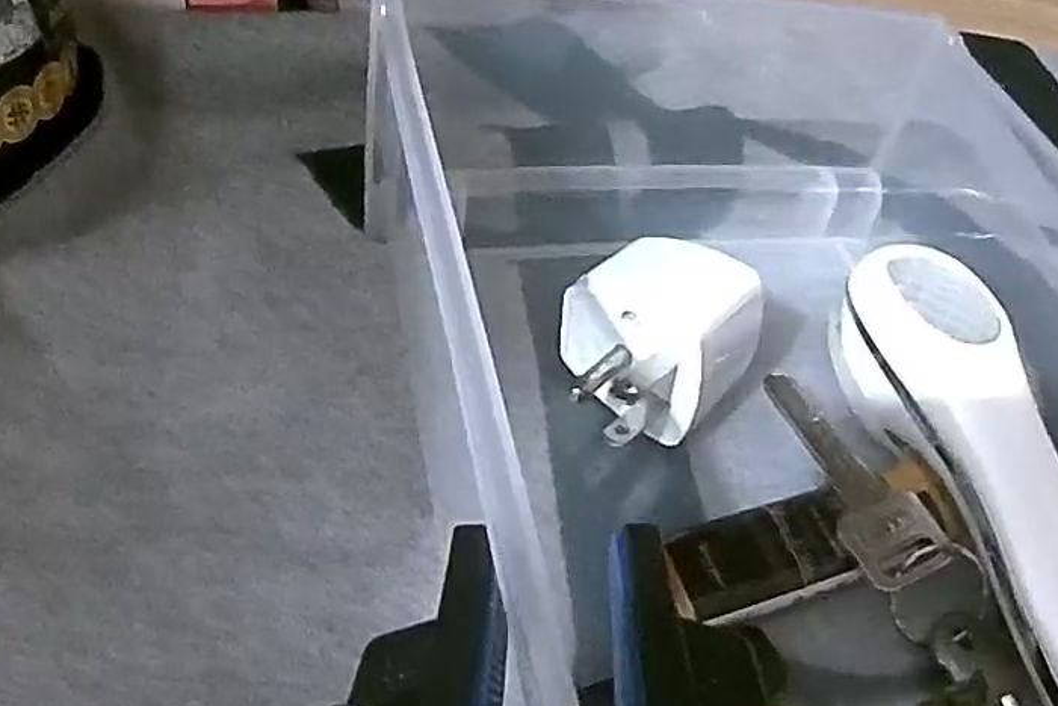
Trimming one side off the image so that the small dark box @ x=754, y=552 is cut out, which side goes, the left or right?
Right.

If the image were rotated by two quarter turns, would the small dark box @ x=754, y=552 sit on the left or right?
Left.

